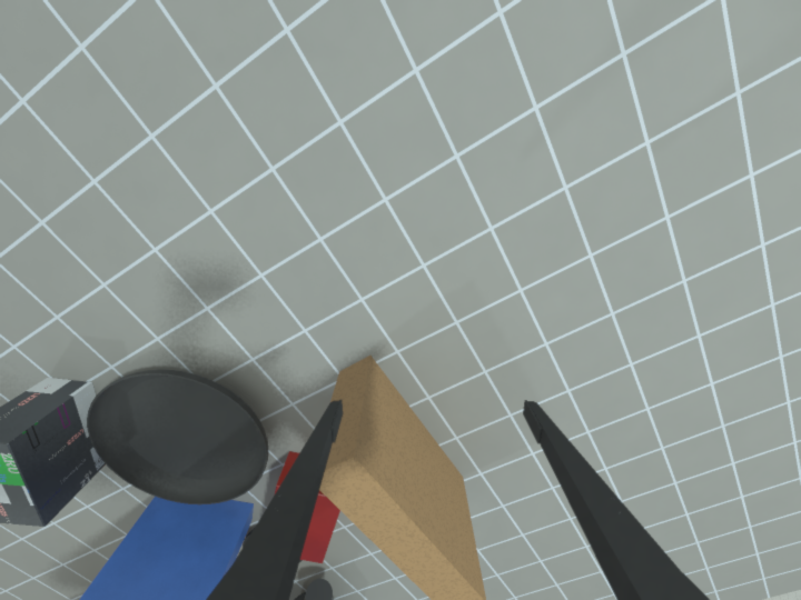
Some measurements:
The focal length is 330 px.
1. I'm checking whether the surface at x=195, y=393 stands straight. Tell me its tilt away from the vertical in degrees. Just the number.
90
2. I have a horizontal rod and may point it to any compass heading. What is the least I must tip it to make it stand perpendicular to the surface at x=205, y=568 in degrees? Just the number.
0
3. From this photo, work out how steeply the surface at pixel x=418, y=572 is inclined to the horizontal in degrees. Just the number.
0
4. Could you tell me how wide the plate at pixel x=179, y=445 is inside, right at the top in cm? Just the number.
15.5
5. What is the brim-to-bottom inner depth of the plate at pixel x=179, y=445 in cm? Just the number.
1.6
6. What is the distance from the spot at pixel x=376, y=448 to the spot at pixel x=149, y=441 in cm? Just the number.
25.5
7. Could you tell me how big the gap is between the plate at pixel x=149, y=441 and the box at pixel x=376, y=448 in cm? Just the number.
8.2
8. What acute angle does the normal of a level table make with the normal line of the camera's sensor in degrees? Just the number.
23
